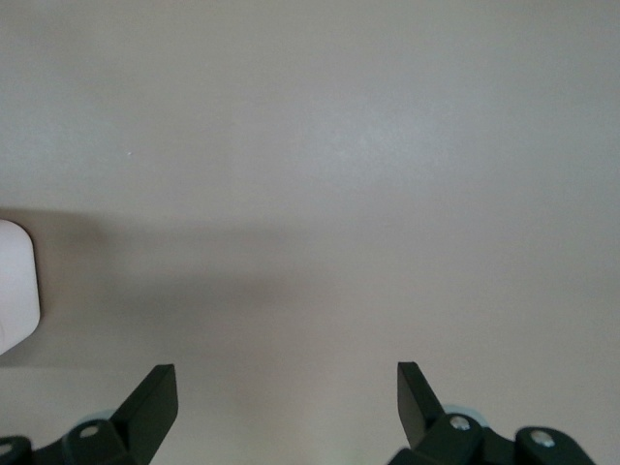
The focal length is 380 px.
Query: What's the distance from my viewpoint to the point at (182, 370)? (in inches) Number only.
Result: 24.4
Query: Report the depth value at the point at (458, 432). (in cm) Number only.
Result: 10.1
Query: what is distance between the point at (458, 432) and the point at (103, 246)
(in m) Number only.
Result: 0.615
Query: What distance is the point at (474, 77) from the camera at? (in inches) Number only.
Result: 21.7
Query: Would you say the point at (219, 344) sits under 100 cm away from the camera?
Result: yes
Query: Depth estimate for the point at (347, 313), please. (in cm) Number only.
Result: 60.6
